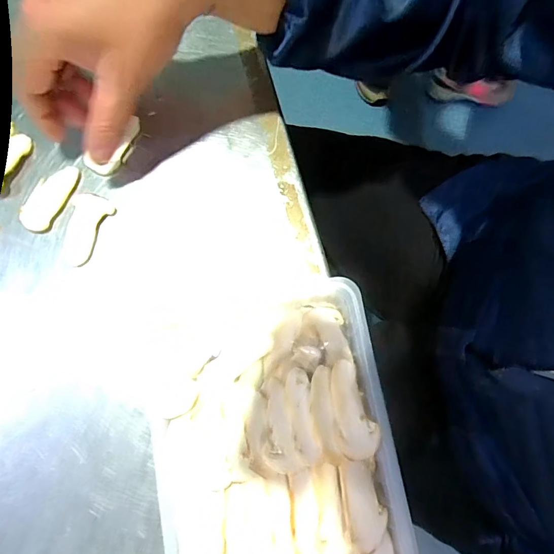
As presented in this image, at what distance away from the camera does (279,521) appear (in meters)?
0.224

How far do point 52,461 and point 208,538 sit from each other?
0.119 metres

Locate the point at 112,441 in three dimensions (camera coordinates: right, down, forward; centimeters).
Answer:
(-11.1, 11.1, 26.3)

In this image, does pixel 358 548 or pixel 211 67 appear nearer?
pixel 358 548

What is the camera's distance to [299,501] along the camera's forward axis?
0.750ft

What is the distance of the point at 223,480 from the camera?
22.9cm

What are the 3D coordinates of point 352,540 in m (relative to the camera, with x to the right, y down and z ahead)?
(0.044, 0.152, 0.225)

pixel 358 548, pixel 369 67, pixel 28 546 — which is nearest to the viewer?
pixel 358 548

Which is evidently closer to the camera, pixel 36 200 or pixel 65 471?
pixel 65 471

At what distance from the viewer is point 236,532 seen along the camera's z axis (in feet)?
0.730

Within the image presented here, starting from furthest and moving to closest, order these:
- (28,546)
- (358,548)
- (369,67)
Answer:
(369,67), (28,546), (358,548)

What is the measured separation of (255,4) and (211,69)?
9.7 centimetres

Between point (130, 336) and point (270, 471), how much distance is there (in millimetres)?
133

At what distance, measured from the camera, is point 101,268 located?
0.285m

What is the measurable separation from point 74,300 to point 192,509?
16.3 cm

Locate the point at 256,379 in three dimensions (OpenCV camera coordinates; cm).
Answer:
(-1.3, 6.7, 25.3)

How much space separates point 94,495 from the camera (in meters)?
0.255

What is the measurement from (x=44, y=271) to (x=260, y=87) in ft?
0.713

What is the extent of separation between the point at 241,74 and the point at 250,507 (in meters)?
0.314

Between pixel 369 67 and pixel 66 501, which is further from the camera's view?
pixel 369 67

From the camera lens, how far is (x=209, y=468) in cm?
23.1

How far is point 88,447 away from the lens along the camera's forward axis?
0.261m

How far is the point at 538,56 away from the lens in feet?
0.767
